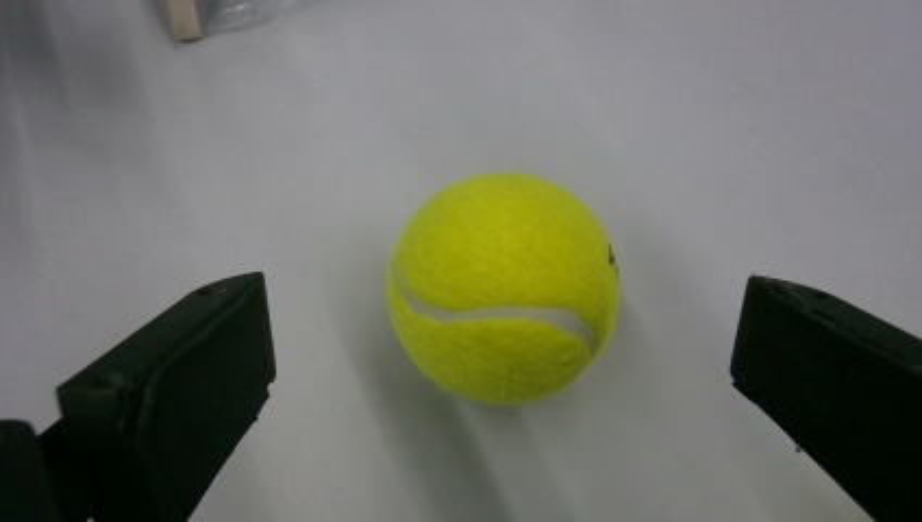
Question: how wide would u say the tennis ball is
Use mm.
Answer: About 60 mm across.

